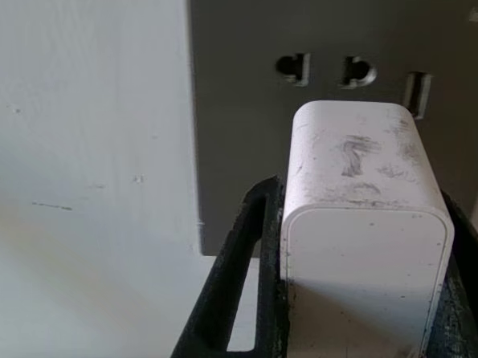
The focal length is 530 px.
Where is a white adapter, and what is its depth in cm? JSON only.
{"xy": [368, 225], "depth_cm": 9.3}
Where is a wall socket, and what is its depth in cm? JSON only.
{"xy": [304, 36], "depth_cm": 13.7}
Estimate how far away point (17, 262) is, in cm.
19.3
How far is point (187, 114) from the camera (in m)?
0.16
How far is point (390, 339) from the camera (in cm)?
10.7
